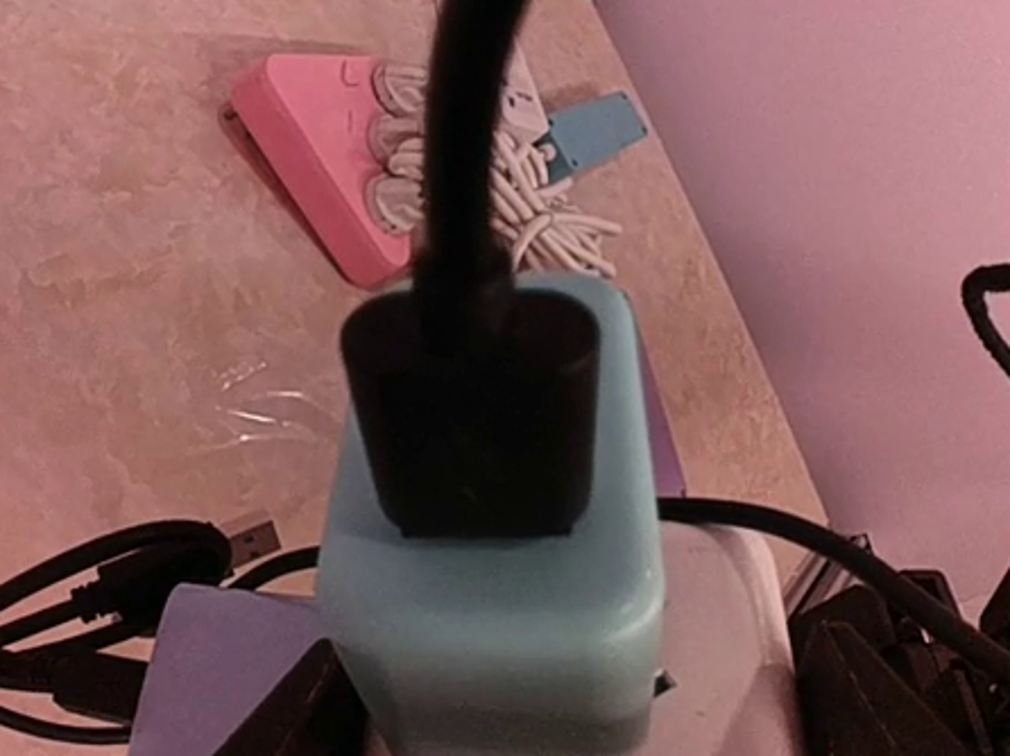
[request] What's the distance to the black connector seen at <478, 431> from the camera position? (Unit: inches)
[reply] 2.2 inches
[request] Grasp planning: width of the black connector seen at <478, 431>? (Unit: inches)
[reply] 0.7 inches
